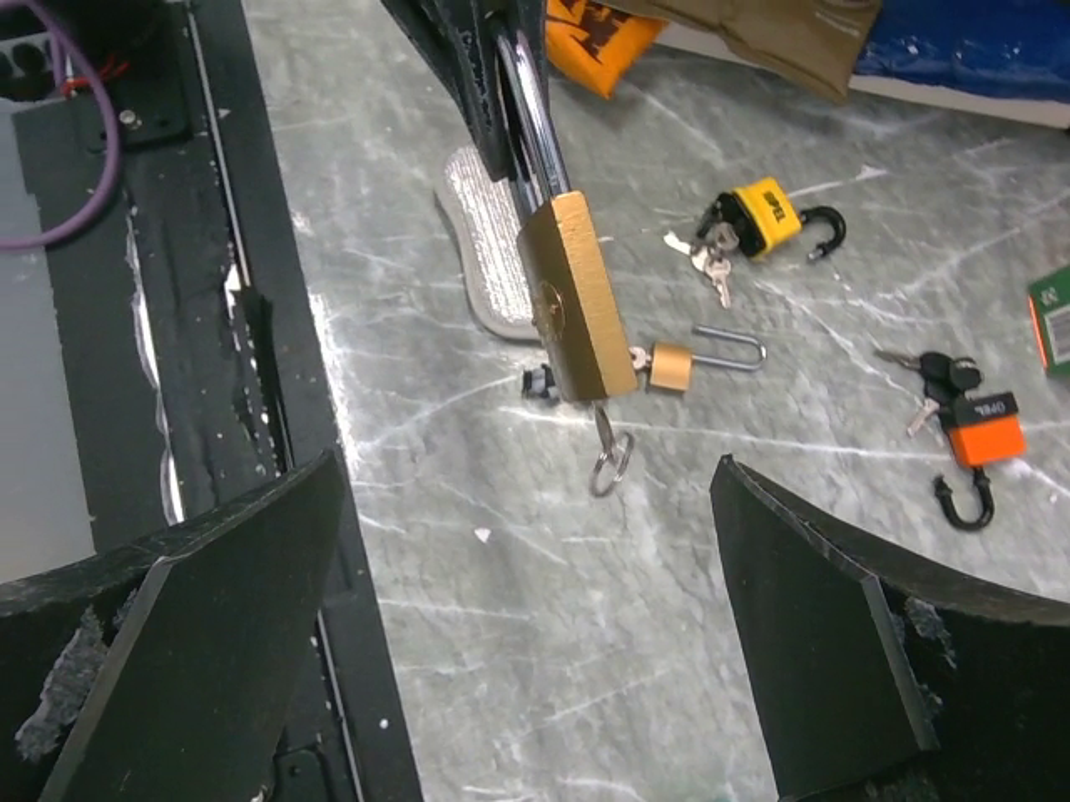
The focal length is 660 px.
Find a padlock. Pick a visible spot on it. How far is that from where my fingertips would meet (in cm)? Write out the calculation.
Where the fingertips would meet: pixel (523, 479), depth ~ 14.9 cm
Padlock: pixel (982, 426), depth ~ 42.6 cm
Ahead = object depth - fingertip depth = 42.6 - 14.9 = 27.7 cm
Right of the fingertips ~ 29.0 cm
Down from the fingertips ~ 0.1 cm
Distance = sqrt(ahead**2 + right**2 + down**2) = sqrt(27.7**2 + 29.0**2 + 0.1**2) = 40.1 cm
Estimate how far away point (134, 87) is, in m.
0.461
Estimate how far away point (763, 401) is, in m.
0.444
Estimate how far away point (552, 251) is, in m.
0.167
